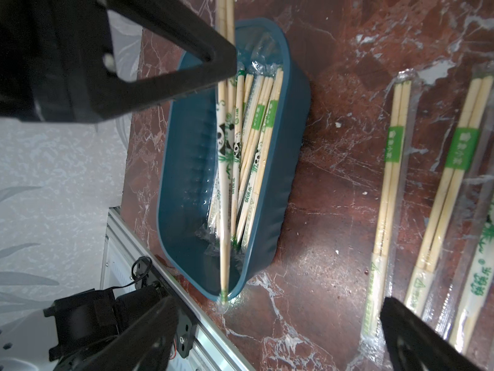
the green label at <464, 142> lateral offset: right by 12.6 centimeters
fingertip plane to the green label at <464, 142>: 7.8 centimeters
